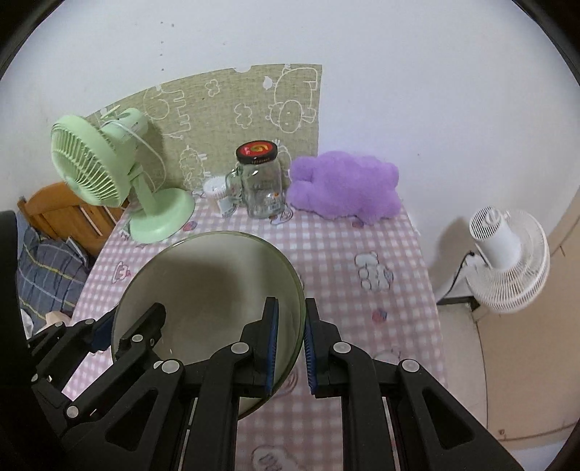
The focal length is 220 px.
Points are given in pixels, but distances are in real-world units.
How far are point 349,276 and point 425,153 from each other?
1.088ft

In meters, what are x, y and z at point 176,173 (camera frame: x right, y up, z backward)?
(-0.277, 0.186, -0.483)

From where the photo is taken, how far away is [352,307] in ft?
1.057

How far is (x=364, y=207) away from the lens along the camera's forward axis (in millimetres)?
400

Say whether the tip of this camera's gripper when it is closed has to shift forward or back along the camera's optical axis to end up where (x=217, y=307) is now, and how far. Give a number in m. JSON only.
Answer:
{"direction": "forward", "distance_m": 0.032}

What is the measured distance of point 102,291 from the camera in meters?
0.338

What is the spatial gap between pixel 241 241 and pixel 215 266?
0.032 m

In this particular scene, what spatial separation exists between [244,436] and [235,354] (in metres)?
0.246

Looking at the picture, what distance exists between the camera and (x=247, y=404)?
0.088 m

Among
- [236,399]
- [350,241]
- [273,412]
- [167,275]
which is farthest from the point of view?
[350,241]

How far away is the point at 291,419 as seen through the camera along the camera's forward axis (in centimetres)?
22.4

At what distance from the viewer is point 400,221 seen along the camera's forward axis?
0.430 m

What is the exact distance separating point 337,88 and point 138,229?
0.499 m

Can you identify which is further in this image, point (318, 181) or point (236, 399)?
point (318, 181)

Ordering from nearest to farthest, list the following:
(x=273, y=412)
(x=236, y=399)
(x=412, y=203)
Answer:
(x=236, y=399), (x=273, y=412), (x=412, y=203)

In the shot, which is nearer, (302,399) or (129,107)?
(302,399)

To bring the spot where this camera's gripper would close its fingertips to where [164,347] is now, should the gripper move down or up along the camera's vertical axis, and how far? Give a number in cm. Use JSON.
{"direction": "down", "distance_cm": 3.8}

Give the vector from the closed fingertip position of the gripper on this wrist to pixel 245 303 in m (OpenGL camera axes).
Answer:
(-0.032, -0.003, -0.026)

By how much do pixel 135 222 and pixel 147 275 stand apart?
0.397 m

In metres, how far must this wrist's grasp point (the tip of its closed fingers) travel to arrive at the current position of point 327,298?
0.216

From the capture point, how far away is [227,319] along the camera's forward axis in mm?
159

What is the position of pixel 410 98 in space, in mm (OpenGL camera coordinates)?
(236, 288, -308)

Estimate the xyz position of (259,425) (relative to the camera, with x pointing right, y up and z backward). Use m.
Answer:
(-0.038, -0.227, -0.220)

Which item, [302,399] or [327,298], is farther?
[327,298]

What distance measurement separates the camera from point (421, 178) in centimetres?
44.8

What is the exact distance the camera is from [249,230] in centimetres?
42.4

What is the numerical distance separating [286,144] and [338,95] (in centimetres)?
14.8
